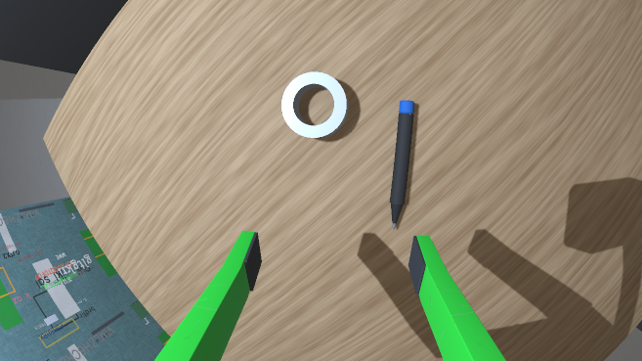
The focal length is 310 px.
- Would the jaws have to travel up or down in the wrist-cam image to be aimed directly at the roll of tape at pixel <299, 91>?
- up
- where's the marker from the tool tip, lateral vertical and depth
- right 5.0 centimeters, up 1.0 centimeters, forward 9.5 centimeters
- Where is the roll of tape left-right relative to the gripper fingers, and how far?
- left 2.9 centimeters
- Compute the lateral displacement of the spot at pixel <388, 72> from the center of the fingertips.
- right 4.1 centimeters
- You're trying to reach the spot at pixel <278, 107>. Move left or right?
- left
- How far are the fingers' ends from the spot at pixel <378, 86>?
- 14.4 centimeters
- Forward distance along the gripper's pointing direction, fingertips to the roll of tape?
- 11.6 centimeters
